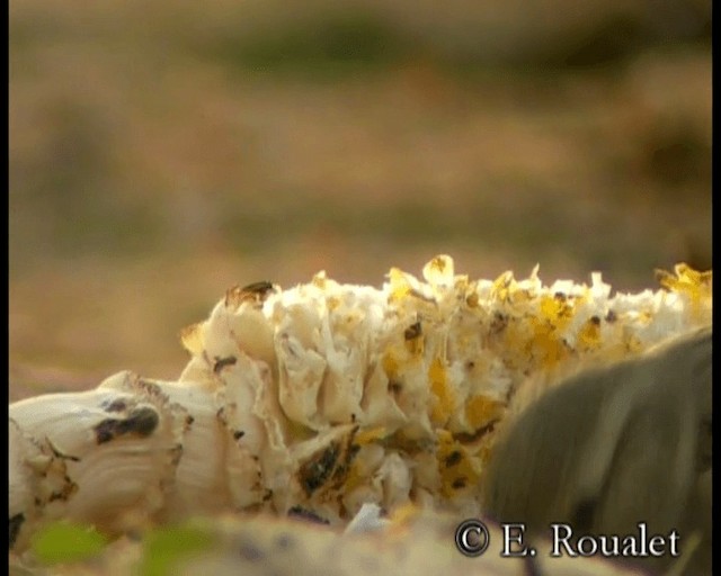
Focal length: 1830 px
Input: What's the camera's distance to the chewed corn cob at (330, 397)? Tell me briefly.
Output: Close to 367mm.
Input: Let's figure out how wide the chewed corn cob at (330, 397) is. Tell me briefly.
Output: Probably around 47mm.
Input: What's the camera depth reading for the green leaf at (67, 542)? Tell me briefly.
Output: 357mm or so.
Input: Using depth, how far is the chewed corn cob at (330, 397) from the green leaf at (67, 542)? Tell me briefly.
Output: Roughly 59mm in a straight line.
